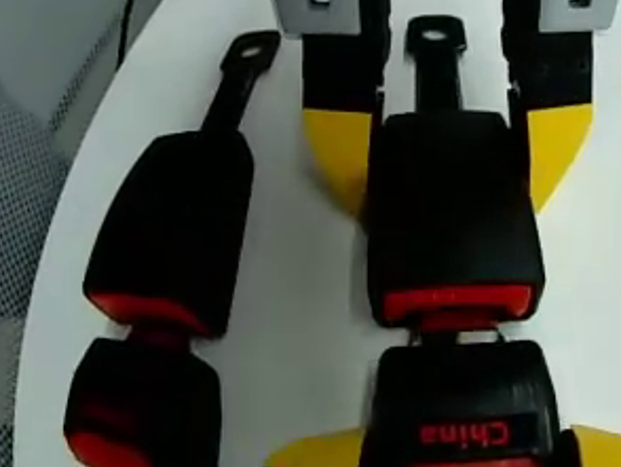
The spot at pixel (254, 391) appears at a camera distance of 14.9 cm.
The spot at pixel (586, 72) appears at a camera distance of 11.2 cm.
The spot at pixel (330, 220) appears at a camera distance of 17.1 cm.
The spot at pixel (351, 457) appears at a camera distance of 9.3 cm.
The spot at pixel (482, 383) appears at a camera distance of 10.7 cm.
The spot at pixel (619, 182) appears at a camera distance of 15.0 cm.
